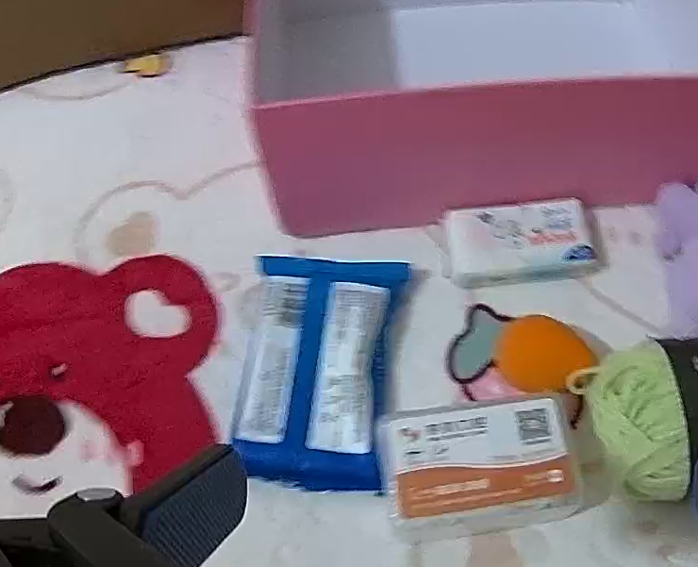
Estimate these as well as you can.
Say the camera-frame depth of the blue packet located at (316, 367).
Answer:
about 0.360 m
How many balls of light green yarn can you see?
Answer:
One
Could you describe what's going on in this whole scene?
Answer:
A pale, cartoon-patterned surface holds several small items in front of a pink open box, including a blue packet, a clear case with an orange and white label, a small white pack, a round orange object and some light green yarn. A red cartoon bear is printed on the left, and a dark gripper part reaches in from the bottom left.
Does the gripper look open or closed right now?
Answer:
Can't tell; only one jaw is visible
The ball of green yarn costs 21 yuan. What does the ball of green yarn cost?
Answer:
The ball of green yarn costs 21 yuan.
